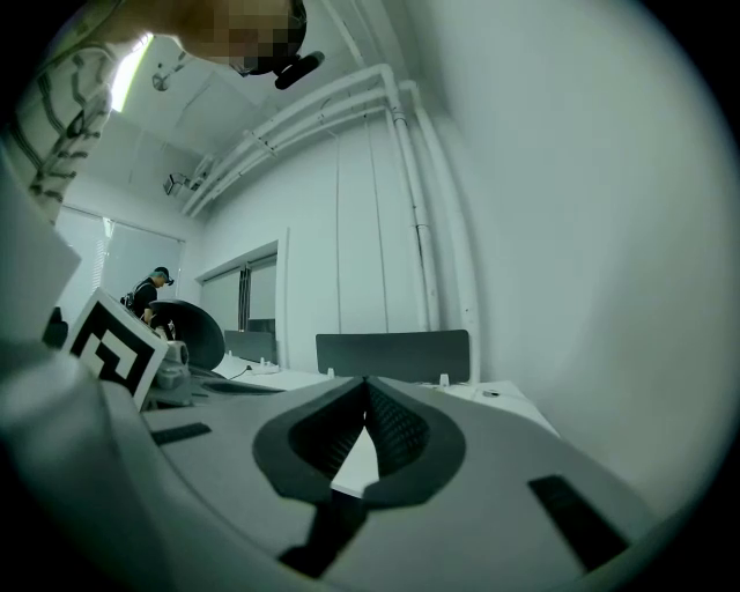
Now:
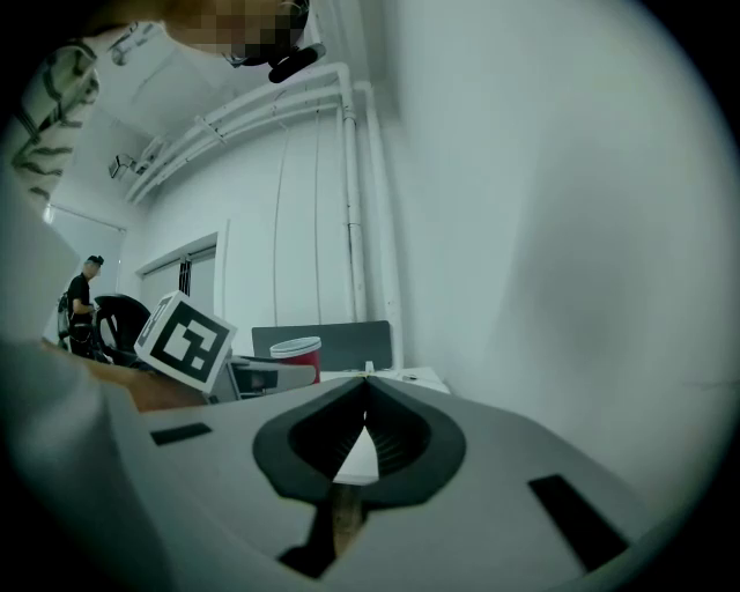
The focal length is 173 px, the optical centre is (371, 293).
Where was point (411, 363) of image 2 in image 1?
[489, 377]
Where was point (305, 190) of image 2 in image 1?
[365, 194]
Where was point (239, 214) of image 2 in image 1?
[299, 222]
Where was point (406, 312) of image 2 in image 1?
[485, 321]
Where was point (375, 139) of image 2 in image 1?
[430, 137]
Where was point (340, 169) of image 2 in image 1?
[400, 170]
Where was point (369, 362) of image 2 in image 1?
[444, 375]
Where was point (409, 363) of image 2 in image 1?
[488, 377]
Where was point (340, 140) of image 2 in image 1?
[394, 141]
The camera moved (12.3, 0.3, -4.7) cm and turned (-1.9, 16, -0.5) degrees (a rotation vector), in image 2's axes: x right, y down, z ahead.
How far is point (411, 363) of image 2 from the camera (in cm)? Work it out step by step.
Same point in image 1: (489, 377)
Lens distortion: too large to triangulate
Depth ≈ 93.5 cm
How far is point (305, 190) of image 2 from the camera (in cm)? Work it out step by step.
Same point in image 1: (365, 194)
Lens distortion: too large to triangulate
Depth ≈ 106.0 cm
